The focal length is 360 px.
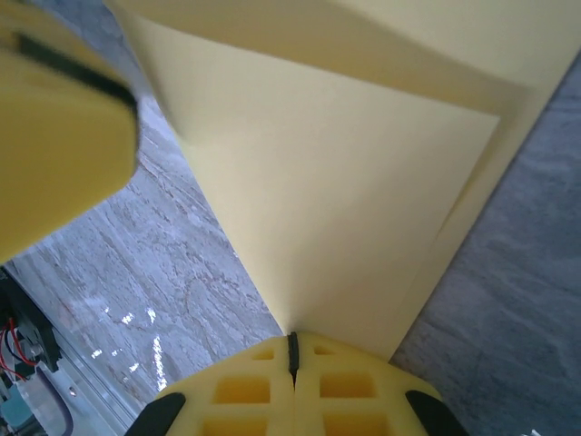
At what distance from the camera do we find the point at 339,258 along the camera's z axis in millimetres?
74

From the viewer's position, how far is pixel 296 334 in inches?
3.49

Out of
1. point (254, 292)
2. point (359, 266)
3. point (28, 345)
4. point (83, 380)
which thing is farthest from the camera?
point (28, 345)

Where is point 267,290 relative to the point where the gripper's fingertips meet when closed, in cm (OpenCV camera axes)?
(-0.7, -1.6, 0.0)

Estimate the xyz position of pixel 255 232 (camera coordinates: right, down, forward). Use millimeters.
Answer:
(-9, 4, 88)

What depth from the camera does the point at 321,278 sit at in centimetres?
7.9

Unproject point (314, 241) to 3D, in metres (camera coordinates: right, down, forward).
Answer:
(0.005, 0.005, 0.077)

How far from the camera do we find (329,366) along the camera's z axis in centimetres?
7.2

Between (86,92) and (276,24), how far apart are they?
3.4 cm

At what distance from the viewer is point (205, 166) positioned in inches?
3.56

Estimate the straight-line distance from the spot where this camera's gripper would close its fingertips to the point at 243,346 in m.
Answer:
0.027

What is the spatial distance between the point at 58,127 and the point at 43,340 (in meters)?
0.336

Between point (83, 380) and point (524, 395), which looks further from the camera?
point (83, 380)

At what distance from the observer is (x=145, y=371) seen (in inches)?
7.32

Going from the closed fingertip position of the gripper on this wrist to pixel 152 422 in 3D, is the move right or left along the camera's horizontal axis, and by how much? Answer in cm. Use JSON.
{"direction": "left", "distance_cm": 2.3}

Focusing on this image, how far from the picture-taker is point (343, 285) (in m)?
0.076

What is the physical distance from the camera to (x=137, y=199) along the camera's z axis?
121 millimetres

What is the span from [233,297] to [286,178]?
0.048m

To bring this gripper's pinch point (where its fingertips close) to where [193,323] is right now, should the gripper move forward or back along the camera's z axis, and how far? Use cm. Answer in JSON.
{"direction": "forward", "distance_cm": 3.6}

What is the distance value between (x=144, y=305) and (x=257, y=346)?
3.57 inches

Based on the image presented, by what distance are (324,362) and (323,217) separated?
0.030 meters

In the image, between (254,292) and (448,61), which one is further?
(254,292)

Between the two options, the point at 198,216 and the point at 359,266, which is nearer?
the point at 359,266

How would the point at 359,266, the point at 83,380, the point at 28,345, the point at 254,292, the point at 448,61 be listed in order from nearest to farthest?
the point at 448,61, the point at 359,266, the point at 254,292, the point at 83,380, the point at 28,345

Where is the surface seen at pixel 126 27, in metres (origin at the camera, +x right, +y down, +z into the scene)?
(-0.042, -0.049, 0.090)

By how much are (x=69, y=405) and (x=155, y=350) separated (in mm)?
315

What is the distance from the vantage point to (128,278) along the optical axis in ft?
0.502
